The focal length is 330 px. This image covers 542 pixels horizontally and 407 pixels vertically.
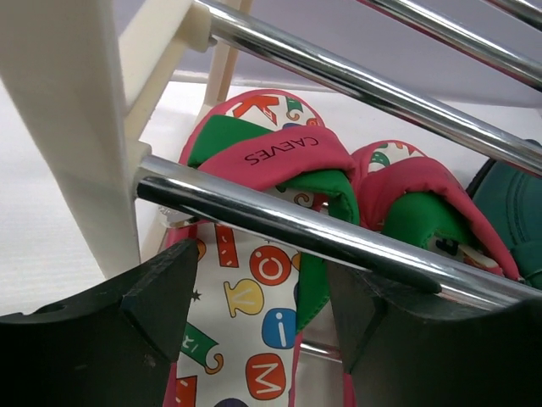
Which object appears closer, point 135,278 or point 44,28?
point 44,28

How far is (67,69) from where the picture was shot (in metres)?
0.061

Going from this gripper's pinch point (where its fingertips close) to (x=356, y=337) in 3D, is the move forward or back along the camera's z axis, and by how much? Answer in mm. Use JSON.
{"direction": "back", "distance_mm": 51}

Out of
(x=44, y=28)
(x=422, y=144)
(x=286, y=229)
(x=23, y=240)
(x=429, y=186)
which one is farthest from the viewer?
(x=422, y=144)

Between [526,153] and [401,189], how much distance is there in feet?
0.253

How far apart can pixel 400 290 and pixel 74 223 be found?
23.0cm

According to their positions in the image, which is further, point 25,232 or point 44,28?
point 25,232

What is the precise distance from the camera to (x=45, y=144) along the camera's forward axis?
77mm

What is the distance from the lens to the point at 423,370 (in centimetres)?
5.9

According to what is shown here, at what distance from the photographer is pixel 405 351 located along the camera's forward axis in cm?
6.2

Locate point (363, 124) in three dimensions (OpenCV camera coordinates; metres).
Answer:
(0.102, -0.095, 0.373)

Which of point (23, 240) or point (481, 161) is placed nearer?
point (23, 240)

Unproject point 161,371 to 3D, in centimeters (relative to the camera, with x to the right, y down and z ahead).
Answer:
(-3.6, 5.2, 10.4)

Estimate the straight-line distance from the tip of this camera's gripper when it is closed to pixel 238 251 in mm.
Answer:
48

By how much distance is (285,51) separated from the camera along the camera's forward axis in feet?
0.349

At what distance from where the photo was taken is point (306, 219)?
0.300 ft

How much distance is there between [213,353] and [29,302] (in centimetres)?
13.0

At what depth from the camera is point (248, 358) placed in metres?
0.169

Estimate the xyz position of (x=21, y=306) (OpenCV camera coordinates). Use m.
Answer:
(-0.156, 0.061, 0.204)

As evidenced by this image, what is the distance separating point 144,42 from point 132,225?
0.174 ft

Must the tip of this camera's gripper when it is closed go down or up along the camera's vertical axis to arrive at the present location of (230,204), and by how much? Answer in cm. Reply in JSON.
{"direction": "up", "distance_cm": 1.7}

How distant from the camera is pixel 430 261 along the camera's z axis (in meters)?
0.096

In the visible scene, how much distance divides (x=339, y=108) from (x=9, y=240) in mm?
322

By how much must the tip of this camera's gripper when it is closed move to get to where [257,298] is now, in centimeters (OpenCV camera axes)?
(-0.3, 3.4, 3.5)

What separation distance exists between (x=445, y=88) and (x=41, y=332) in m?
0.516

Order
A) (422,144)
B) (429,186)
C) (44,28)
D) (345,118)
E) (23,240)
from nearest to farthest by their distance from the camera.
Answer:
(44,28), (429,186), (23,240), (345,118), (422,144)

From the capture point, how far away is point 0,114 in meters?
0.249
